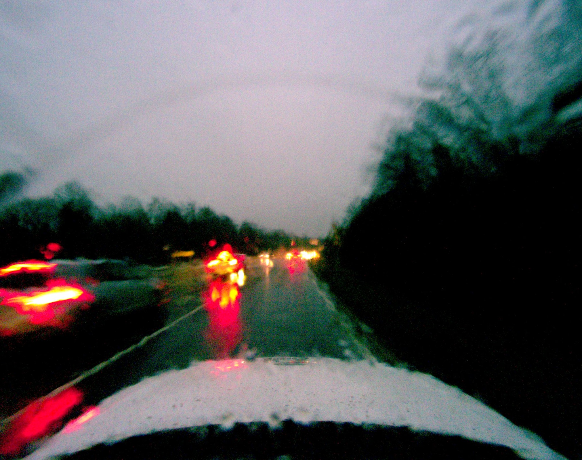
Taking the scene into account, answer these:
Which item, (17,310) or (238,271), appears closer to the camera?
(17,310)

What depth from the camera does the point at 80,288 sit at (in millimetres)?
4608

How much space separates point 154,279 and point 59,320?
10.2 ft

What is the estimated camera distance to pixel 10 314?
3880mm

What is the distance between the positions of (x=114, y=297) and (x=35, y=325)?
4.93 feet

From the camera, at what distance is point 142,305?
6379 millimetres

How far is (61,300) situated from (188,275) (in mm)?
29622

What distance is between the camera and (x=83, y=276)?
481cm

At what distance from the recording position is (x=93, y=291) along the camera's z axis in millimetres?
4852

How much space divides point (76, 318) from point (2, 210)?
183 ft

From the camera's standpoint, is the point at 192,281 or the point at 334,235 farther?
the point at 192,281

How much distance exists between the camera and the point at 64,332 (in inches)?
164

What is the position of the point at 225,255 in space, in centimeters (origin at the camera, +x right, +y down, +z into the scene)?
(-422, 161, 1764)

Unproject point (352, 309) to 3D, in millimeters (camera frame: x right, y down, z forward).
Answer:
(1695, 2168, 7664)

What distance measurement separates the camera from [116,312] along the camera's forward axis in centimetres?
551

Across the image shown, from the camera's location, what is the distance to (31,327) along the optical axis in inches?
153

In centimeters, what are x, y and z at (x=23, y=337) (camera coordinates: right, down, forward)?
(-388, 153, 382)

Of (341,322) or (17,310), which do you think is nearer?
(17,310)

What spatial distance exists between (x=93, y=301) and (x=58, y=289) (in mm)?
708

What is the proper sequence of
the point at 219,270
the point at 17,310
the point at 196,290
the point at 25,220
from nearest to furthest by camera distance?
the point at 17,310
the point at 219,270
the point at 196,290
the point at 25,220

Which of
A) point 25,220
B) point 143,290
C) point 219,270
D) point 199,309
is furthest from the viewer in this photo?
point 25,220

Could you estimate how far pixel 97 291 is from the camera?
16.2 feet

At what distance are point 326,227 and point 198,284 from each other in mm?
19842
